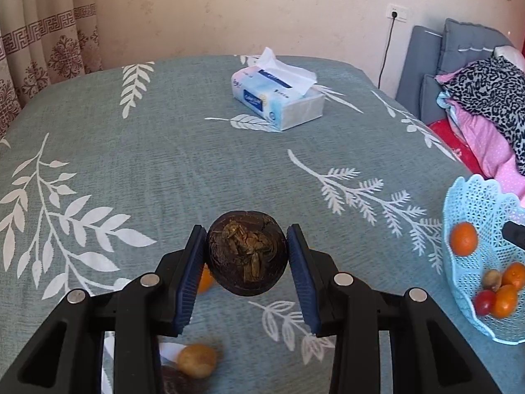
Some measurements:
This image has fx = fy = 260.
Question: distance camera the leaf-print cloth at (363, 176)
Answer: 29.9 cm.

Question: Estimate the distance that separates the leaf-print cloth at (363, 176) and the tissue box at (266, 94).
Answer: 17.2 cm.

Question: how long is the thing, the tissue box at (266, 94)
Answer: 14.7 cm.

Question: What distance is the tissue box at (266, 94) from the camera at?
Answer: 34.7 cm.

